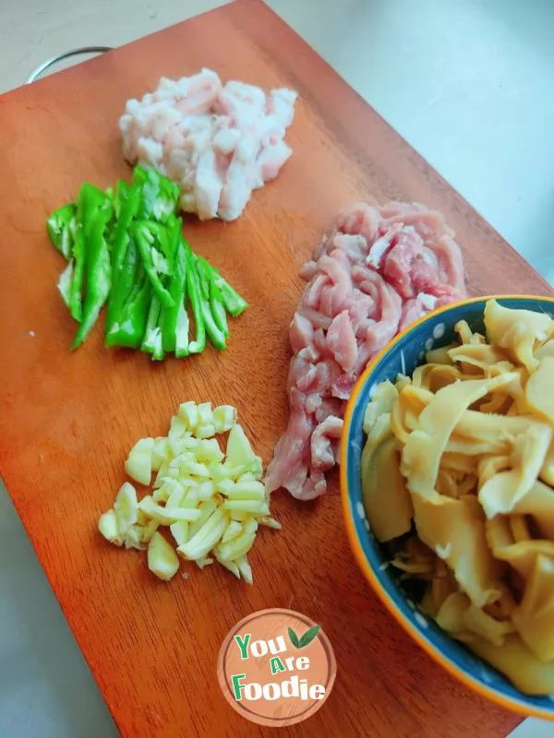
What's the range from the camera to the spot at (10, 64)?
0.757 m.
What distance is the chopped garlic pile at (192, 494) from the camera at?
0.451 m.
How far off is the sliced raw pork at (357, 324) from whoever took this picture?
0.477 m.
I want to know how far the metal hook handle is from the camera.
0.710 m.
depth from camera for the spot at (258, 568)
0.443 m.
what is distance between the metal hook handle at (64, 56) and the chopped garlic pile at (192, 494)
0.401 m.
